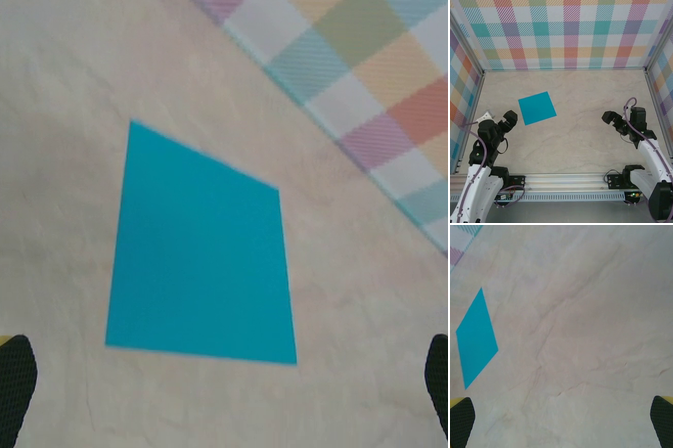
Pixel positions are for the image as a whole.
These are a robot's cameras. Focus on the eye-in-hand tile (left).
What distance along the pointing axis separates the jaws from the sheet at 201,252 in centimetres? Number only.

23.4

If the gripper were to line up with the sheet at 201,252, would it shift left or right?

left

